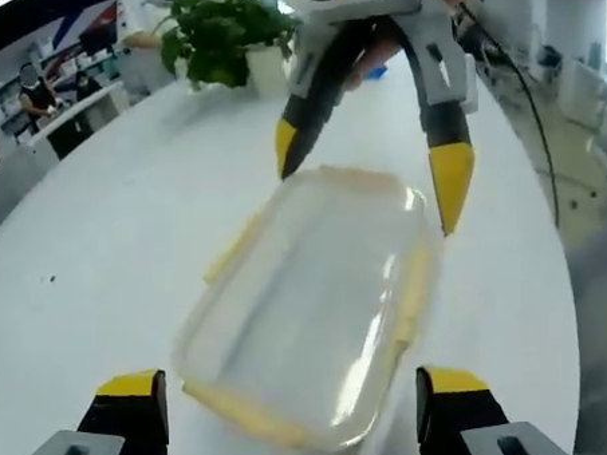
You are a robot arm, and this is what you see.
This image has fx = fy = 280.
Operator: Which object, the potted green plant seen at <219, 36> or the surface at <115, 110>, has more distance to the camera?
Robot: the surface at <115, 110>
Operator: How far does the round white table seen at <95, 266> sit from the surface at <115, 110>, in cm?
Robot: 293.3 cm
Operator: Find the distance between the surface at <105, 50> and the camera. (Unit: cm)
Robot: 277.3 cm
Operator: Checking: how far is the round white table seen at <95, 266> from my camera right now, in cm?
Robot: 27.7 cm
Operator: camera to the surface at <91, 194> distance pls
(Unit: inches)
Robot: 16.5 in
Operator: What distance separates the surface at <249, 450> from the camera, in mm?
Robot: 138 mm
